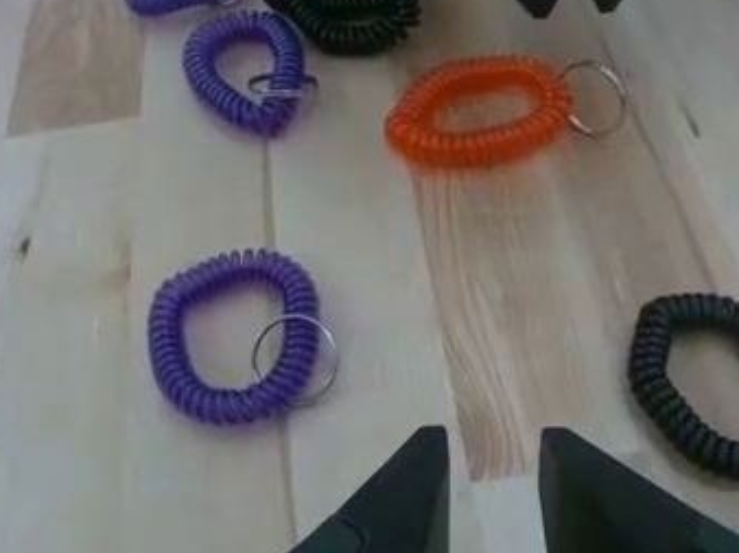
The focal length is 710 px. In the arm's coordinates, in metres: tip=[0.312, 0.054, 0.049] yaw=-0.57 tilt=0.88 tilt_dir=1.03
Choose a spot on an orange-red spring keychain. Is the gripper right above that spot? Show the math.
Orange-red spring keychain: pixel (436, 147)
Going straight down, the gripper lands at: (485, 547)
Offset right in the picture ≈ -0.011 m
Offset up in the picture ≈ 0.121 m
Picture right, in the arm's axes = (cos(yaw), sin(yaw)) = (cos(-0.57), sin(-0.57)) = (0.842, -0.540)
Picture up, in the arm's axes = (-sin(yaw), cos(yaw)) = (0.540, 0.842)
Move = offset right × picture right + offset up × picture up = -0.011 × (0.842, -0.540) + 0.121 × (0.540, 0.842) = (0.056, 0.108) m
New position = tip + move = (0.312, 0.054) + (0.056, 0.108) = (0.368, 0.162) m
Distance to move = √(0.056² + 0.108²) = 0.122 m
Lined up (within 0.02 m)? 0.122 ≥ 0.02, so no
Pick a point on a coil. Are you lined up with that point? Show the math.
Coil: pixel (353, 16)
Going straight down, the gripper lands at: (485, 547)
Offset right in the picture ≈ -0.041 m
Offset up in the picture ≈ 0.189 m
Picture right, in the arm's axes = (cos(yaw), sin(yaw)) = (cos(-0.57), sin(-0.57)) = (0.842, -0.540)
Picture up, in the arm's axes = (-sin(yaw), cos(yaw)) = (0.540, 0.842)
Move = offset right × picture right + offset up × picture up = -0.041 × (0.842, -0.540) + 0.189 × (0.540, 0.842) = (0.068, 0.181) m
New position = tip + move = (0.312, 0.054) + (0.068, 0.181) = (0.380, 0.235) m
Distance to move = √(0.068² + 0.181²) = 0.193 m
Lined up (within 0.02 m)? 0.193 ≥ 0.02, so no
